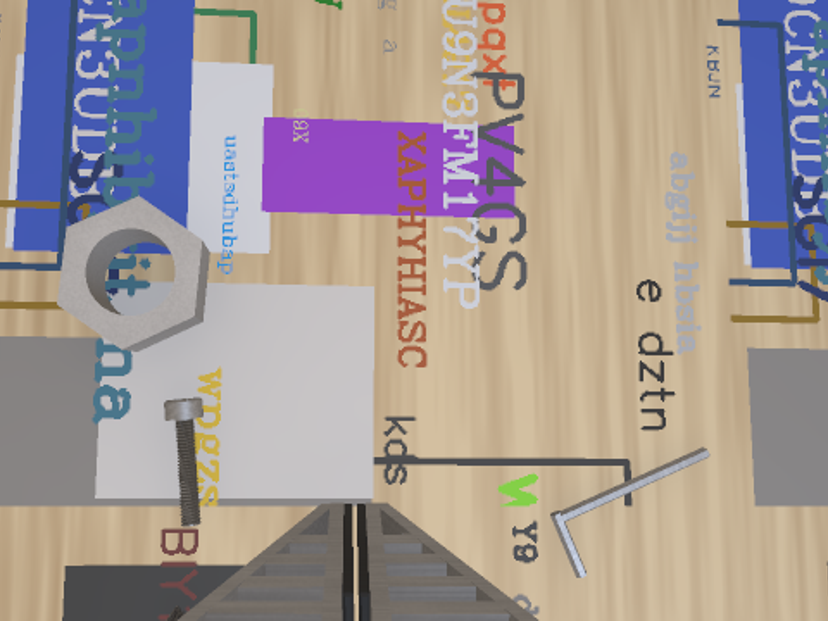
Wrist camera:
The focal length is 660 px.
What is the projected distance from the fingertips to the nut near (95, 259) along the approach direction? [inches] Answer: 1.4 inches
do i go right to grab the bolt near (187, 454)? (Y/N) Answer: N
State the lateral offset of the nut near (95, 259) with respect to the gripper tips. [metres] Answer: left 0.064 metres
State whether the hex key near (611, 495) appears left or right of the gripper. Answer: right
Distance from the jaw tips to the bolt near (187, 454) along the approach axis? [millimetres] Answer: 27 millimetres
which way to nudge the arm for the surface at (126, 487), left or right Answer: left
